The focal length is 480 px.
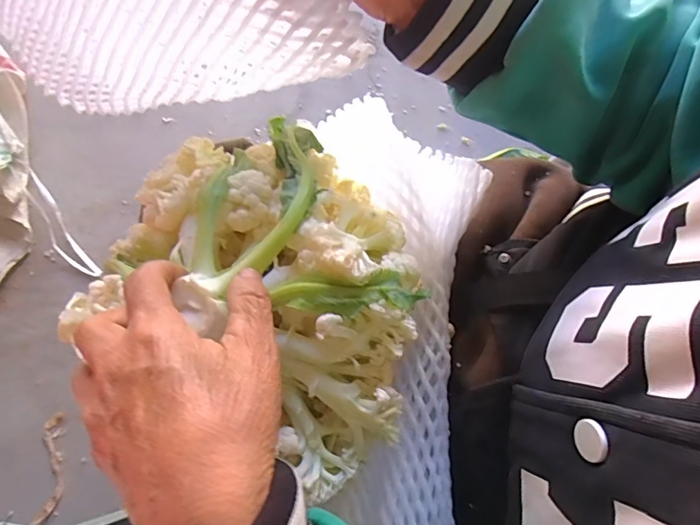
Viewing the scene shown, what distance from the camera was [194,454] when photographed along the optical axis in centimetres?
16.9

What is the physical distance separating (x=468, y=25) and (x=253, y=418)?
22.6cm

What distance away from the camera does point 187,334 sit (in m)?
0.204

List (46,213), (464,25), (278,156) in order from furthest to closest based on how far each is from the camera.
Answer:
(46,213), (278,156), (464,25)

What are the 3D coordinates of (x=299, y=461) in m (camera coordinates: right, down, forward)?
(-0.027, 0.106, 0.255)

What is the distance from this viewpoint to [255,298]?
227mm

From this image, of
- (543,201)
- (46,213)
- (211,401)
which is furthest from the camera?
(46,213)

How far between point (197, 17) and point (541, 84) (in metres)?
0.209

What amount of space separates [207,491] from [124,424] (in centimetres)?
4.7

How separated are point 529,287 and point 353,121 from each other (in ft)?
0.566

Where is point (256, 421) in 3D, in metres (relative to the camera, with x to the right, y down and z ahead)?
(-0.036, 0.061, 0.183)

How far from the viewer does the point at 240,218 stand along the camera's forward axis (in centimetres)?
27.4

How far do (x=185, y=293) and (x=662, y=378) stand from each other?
219 mm

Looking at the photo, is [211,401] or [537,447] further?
[537,447]

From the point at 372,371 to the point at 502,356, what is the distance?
0.099 m

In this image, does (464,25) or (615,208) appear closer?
(464,25)

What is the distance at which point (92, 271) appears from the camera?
82.5cm

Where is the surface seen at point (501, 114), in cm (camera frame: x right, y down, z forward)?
(9.4, -9.2, 29.7)

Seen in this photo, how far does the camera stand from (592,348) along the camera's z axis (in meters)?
0.214

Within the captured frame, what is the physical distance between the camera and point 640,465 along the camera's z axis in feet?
0.565

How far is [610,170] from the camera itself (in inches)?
12.14

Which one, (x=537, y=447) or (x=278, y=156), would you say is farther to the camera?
(x=278, y=156)

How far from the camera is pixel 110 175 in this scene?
85.4cm
